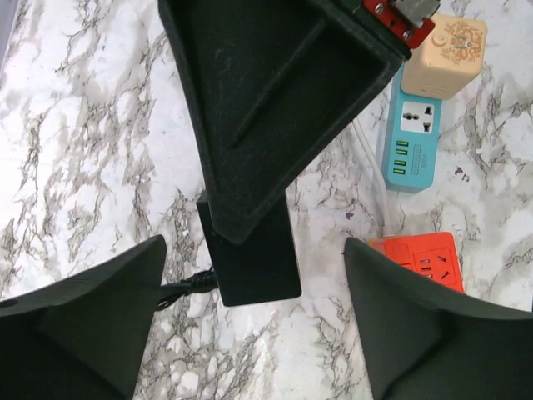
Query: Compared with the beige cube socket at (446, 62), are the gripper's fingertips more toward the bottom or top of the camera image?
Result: bottom
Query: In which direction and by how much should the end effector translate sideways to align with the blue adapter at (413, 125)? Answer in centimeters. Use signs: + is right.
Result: +16.5
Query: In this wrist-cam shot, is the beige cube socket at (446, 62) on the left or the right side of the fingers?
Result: right
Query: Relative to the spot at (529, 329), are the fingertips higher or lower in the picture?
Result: higher
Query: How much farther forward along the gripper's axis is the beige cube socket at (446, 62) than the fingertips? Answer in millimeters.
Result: 211
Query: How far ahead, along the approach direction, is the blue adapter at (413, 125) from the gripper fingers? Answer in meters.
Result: 0.213
